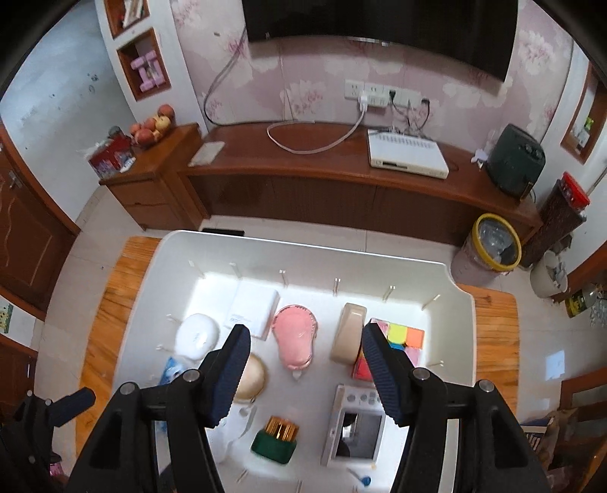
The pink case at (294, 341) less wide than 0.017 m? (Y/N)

N.

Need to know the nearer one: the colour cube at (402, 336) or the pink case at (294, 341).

The colour cube.

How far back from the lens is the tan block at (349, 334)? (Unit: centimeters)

20.8 cm.

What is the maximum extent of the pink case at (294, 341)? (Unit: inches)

2.7 in.

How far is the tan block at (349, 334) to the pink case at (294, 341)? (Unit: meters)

0.058 m.

